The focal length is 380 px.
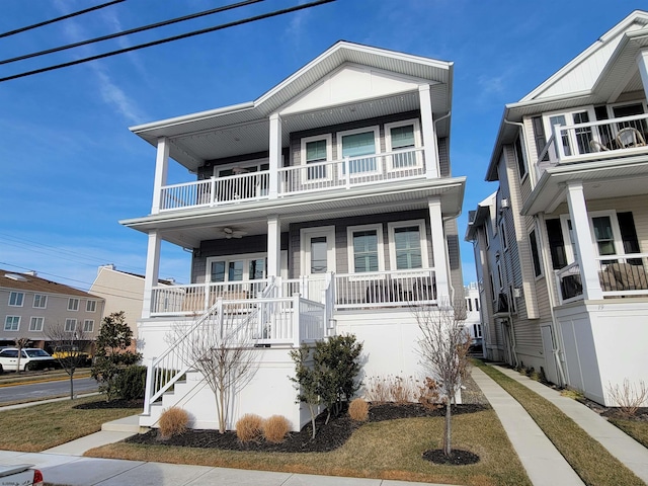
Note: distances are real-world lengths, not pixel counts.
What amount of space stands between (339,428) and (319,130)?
32.2ft

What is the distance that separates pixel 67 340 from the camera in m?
14.2

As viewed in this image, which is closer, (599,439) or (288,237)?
(599,439)

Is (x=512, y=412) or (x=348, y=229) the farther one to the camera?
(x=348, y=229)

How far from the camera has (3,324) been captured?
32.9m

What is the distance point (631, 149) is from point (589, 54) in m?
5.73

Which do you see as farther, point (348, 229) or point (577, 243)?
point (348, 229)

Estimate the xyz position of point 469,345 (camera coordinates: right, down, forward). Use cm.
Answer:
(249, 176, 651)

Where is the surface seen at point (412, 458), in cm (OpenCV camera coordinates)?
(126, 307, 541)

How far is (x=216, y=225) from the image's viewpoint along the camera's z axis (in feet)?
40.5

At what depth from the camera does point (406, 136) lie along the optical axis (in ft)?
40.8

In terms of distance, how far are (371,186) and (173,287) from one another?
676 cm

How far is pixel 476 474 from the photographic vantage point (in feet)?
15.6

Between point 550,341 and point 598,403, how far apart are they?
3.51m

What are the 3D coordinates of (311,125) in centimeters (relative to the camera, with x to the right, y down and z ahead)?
(-44, -410, 1319)

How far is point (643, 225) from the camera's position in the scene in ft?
34.2

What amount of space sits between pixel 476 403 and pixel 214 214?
28.6 feet

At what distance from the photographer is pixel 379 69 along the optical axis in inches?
472

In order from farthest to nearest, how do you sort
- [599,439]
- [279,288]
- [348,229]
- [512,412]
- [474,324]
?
[474,324] → [348,229] → [279,288] → [512,412] → [599,439]

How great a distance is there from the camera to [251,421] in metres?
6.58

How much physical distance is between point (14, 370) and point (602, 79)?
36732 mm

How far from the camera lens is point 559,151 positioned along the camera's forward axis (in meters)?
9.39

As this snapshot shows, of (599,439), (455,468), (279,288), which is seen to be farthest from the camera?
(279,288)
